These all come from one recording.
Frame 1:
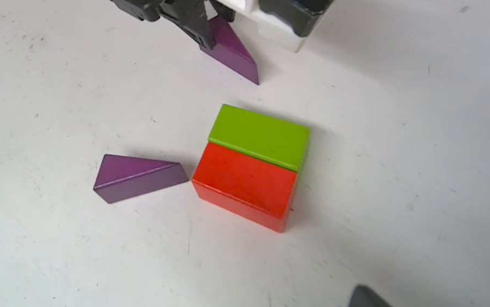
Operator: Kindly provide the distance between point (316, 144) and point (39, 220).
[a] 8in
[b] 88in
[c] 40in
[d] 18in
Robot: a
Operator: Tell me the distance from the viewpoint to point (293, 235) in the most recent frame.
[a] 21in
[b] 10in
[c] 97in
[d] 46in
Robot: b
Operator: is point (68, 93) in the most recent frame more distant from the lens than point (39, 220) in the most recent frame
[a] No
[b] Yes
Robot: b
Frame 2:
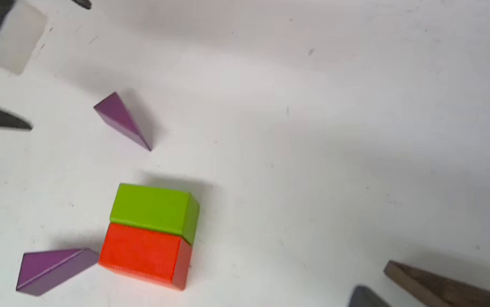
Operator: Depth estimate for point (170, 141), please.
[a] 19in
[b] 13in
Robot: b
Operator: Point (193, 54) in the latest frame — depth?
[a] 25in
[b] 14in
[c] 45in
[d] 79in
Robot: b
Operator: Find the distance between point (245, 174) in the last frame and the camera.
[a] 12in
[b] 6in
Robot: a
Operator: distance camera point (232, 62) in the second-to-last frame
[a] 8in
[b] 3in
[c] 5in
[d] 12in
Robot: d
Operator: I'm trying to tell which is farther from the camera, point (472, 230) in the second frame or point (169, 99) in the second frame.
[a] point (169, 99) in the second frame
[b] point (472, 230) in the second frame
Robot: a
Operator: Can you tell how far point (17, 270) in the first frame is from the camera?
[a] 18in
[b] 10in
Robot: b
